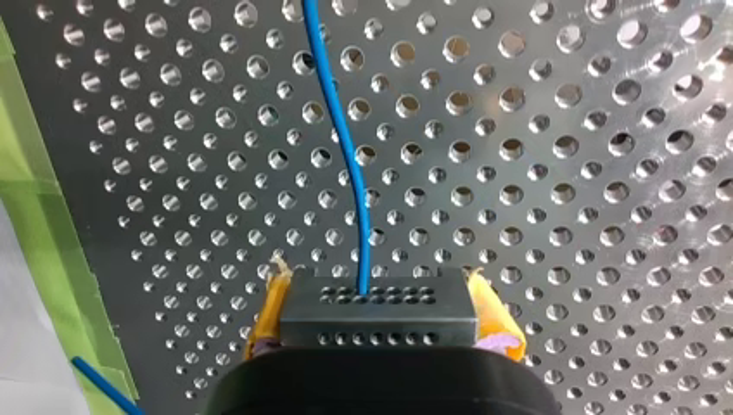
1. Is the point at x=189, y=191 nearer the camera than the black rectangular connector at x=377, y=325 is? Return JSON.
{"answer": false}
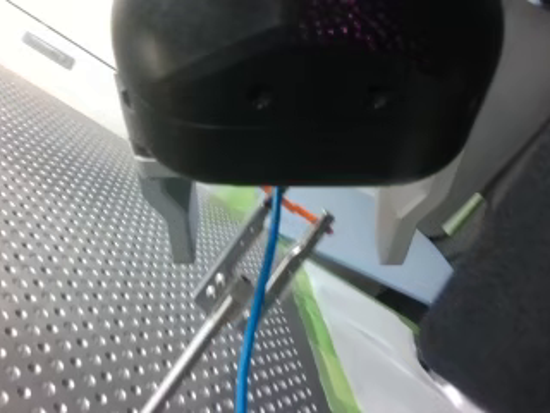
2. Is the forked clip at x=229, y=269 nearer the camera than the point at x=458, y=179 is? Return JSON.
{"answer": true}
